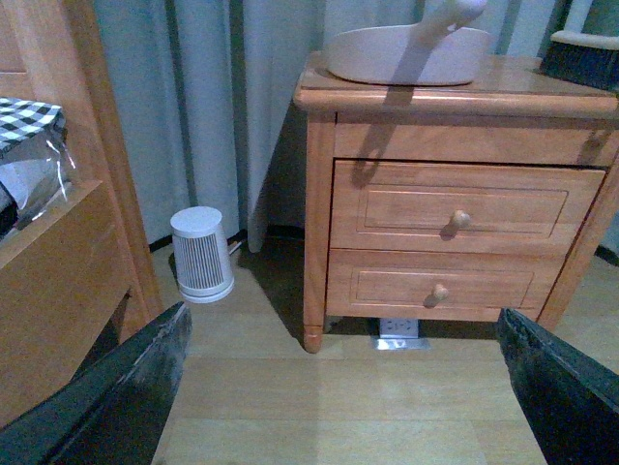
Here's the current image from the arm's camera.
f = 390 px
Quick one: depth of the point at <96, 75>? 45cm
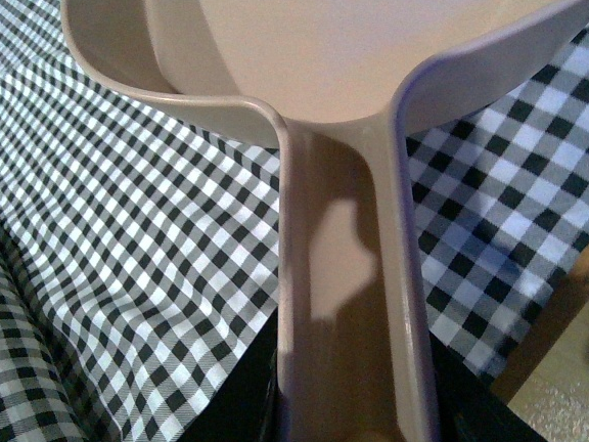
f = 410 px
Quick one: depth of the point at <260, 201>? 28cm
